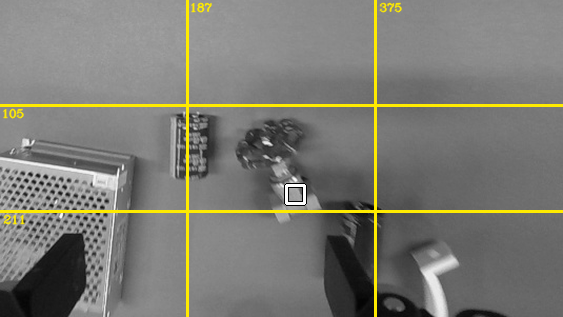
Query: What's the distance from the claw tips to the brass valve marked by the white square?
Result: 14.7 centimeters
